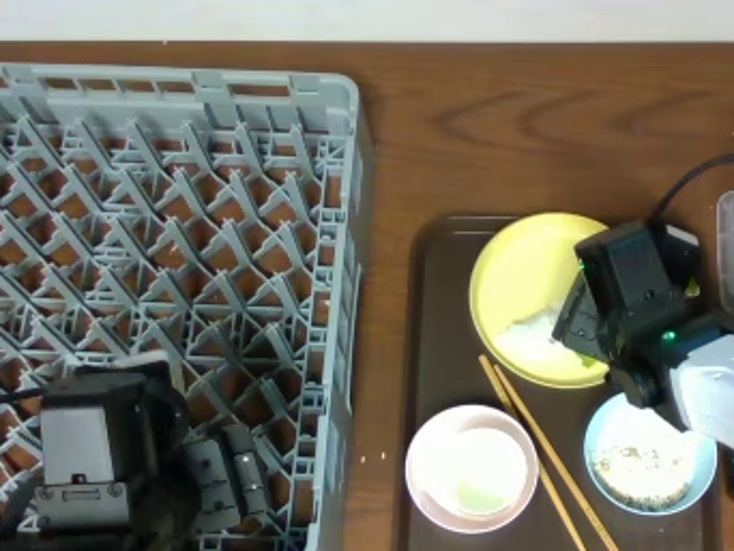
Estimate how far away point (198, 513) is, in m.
0.671
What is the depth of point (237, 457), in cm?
68.3
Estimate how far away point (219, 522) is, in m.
0.672
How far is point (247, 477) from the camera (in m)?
0.686
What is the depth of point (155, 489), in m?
0.610
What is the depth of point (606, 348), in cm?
80.9
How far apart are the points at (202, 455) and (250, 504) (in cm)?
5.3
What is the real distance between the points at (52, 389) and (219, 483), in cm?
14.9
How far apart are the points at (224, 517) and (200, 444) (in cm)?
5.3
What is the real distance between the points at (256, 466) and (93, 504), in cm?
15.6
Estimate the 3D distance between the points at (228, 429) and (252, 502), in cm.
5.4
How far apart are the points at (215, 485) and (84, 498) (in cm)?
13.3
